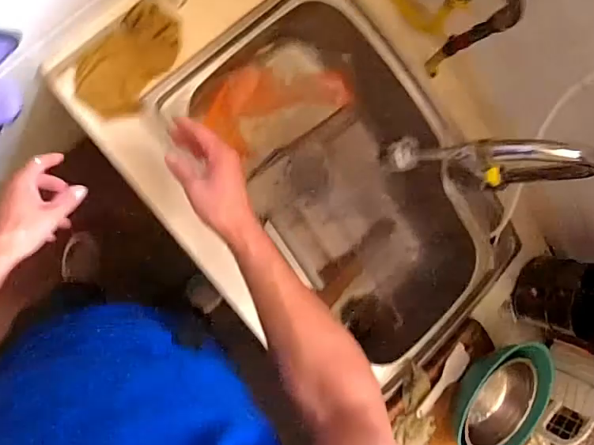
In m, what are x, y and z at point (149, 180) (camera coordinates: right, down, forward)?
(-0.217, -0.062, 0.689)

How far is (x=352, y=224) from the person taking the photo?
101.3cm

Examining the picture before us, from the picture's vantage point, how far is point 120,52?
63.8cm

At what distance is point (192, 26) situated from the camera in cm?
68.6

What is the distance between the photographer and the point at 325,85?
0.957 m

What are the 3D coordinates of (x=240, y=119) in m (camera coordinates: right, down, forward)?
(-0.103, -0.192, 0.898)

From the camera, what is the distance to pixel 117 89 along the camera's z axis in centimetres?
65.0

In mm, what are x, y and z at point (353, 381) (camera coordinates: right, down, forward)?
(62, 148, 445)

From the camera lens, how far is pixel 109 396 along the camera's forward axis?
338 millimetres

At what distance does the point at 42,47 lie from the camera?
1.724 ft

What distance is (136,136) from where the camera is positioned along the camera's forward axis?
67.5 centimetres

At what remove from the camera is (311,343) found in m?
0.465
